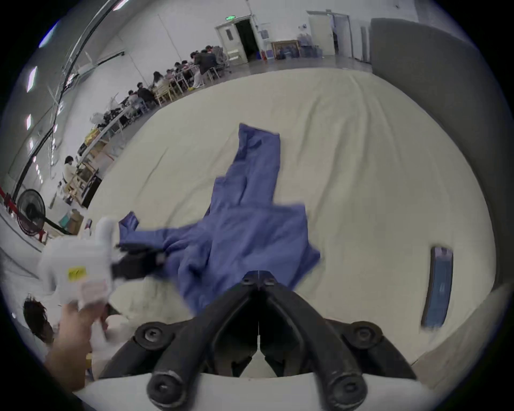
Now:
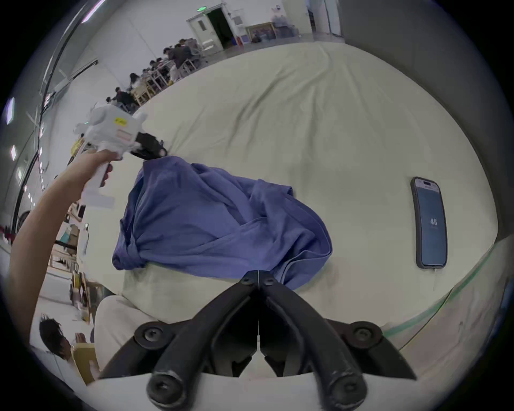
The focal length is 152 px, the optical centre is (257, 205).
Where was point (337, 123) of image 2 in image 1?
[378, 181]
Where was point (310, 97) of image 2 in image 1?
[351, 144]
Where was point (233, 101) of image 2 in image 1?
[269, 130]
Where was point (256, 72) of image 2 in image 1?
[292, 99]
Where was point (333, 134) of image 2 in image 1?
[374, 195]
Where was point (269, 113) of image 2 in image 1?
[311, 155]
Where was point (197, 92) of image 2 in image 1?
[226, 108]
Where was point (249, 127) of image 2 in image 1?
[289, 170]
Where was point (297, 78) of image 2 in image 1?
[336, 116]
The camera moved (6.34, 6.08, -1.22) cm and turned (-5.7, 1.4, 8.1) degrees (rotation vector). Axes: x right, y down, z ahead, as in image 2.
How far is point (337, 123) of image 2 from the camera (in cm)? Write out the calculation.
In image 1: (378, 181)
Lens distortion: too large to triangulate
Depth ≈ 24.9 cm
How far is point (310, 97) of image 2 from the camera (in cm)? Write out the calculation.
In image 1: (351, 144)
Lens distortion: too large to triangulate
Depth ≈ 30.3 cm
